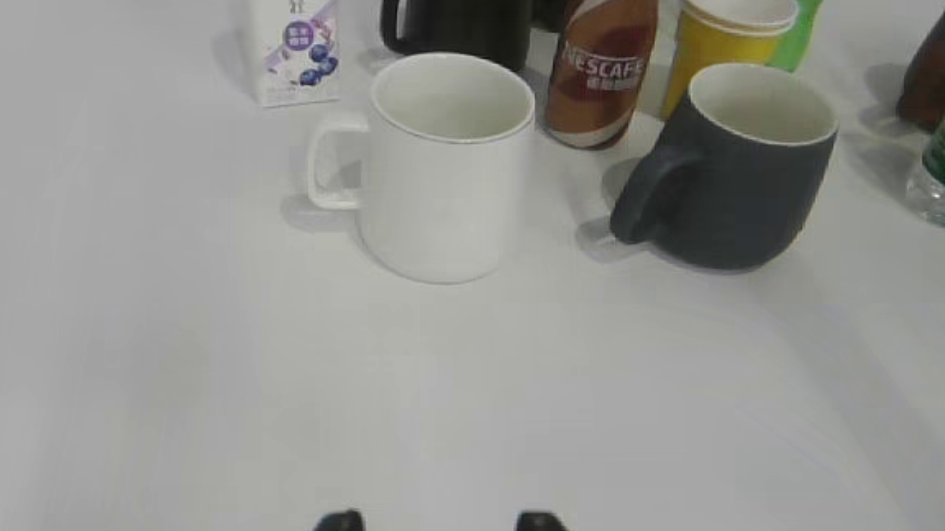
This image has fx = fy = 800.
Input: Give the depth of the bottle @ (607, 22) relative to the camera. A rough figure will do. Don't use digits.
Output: Forty-six centimetres
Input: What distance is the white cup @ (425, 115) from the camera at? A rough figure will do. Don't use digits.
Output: Forty-two centimetres
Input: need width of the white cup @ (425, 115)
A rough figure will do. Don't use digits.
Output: Eleven centimetres
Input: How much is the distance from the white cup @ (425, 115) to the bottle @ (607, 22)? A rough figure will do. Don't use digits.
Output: Thirteen centimetres
